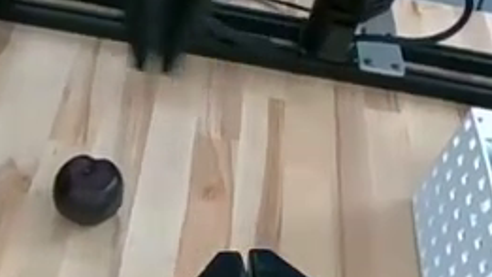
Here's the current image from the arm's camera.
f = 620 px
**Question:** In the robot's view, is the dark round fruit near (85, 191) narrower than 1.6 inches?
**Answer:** no

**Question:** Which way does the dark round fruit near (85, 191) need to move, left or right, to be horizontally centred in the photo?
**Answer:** right

